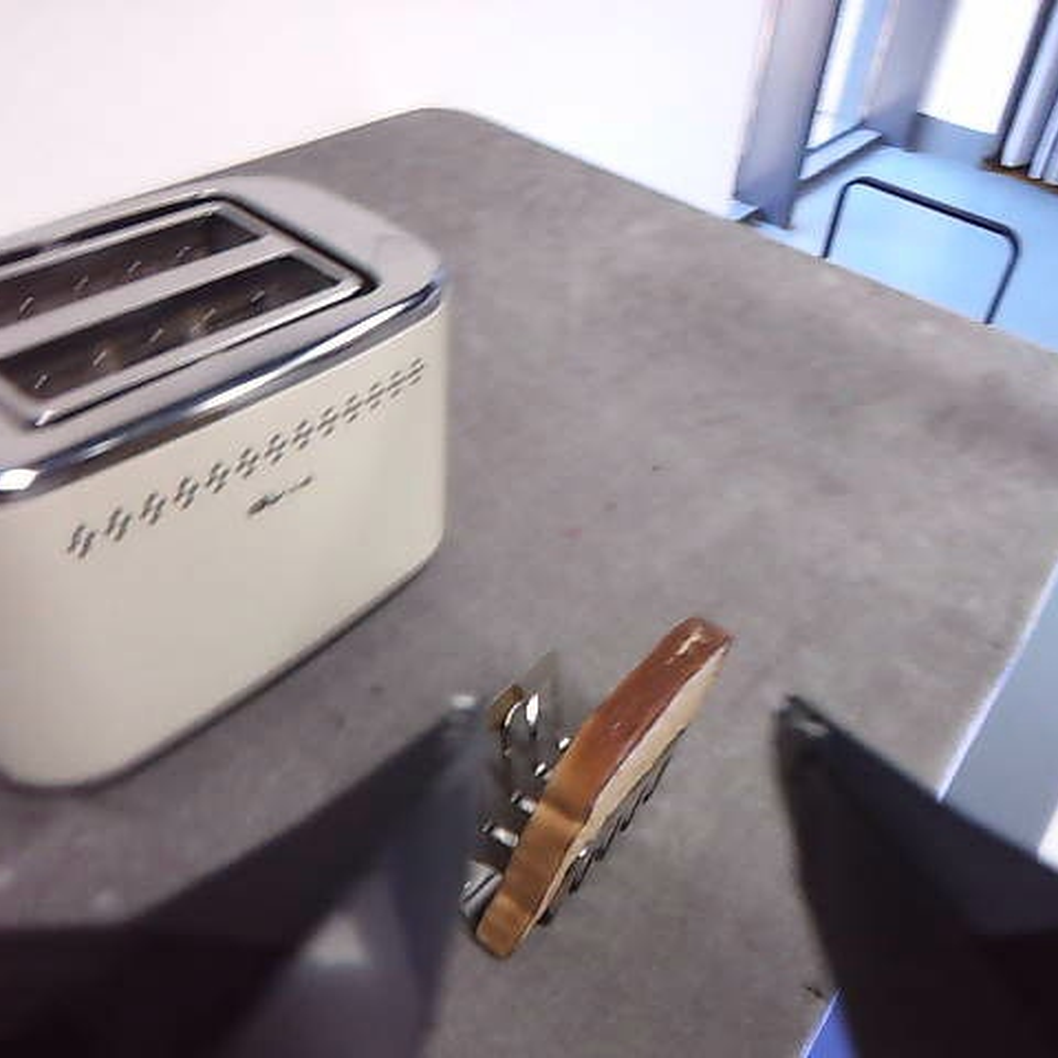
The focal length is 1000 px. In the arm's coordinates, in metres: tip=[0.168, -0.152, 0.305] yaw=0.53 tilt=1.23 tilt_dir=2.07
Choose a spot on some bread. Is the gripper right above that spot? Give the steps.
Bread: pixel (611, 763)
Where the gripper would land: below the picture
Gap right in the picture ~ 0.008 m
Gap up in the picture ~ 0.112 m
Picture right, in the arm's axes = (cos(yaw), sin(yaw)) = (cos(0.53), sin(0.53)) = (0.863, 0.506)
Picture up, in the arm's axes = (-sin(yaw), cos(yaw)) = (-0.506, 0.863)
Move = gap right * picture right + gap up * picture up = 0.008 * (0.863, 0.506) + 0.112 * (-0.506, 0.863) = (-0.050, 0.101) m
New position = tip + move = (0.168, -0.152) + (-0.050, 0.101) = (0.118, -0.051) m
Distance to move = sqrt((-0.050)**2 + 0.101**2) = 0.113 m
Lined up (within 0.02 m)? 0.113 >= 0.02, so no
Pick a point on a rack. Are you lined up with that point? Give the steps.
Rack: pixel (510, 750)
Where the gripper would land: below the picture
Gap right in the picture ~ -0.032 m
Gap up in the picture ~ 0.216 m
Picture right, in the arm's axes = (cos(yaw), sin(yaw)) = (cos(0.53), sin(0.53)) = (0.863, 0.506)
Picture up, in the arm's axes = (-sin(yaw), cos(yaw)) = (-0.506, 0.863)
Move = gap right * picture right + gap up * picture up = -0.032 * (0.863, 0.506) + 0.216 * (-0.506, 0.863) = (-0.137, 0.170) m
New position = tip + move = (0.168, -0.152) + (-0.137, 0.170) = (0.031, 0.018) m
Distance to move = sqrt((-0.137)**2 + 0.170**2) = 0.218 m
Lined up (within 0.02 m)? 0.218 >= 0.02, so no
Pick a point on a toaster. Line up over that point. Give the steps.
Toaster: pixel (179, 483)
Where the gripper would land: below the picture
Gap right in the picture ~ -0.155 m
Gap up in the picture ~ 0.212 m
Picture right, in the arm's axes = (cos(yaw), sin(yaw)) = (cos(0.53), sin(0.53)) = (0.863, 0.506)
Picture up, in the arm's axes = (-sin(yaw), cos(yaw)) = (-0.506, 0.863)
Move = gap right * picture right + gap up * picture up = -0.155 * (0.863, 0.506) + 0.212 * (-0.506, 0.863) = (-0.241, 0.105) m
New position = tip + move = (0.168, -0.152) + (-0.241, 0.105) = (-0.073, -0.047) m
Distance to move = sqrt((-0.241)**2 + 0.105**2) = 0.263 m
Lined up before moving (within 0.02 m)? 0.263 >= 0.02, so no
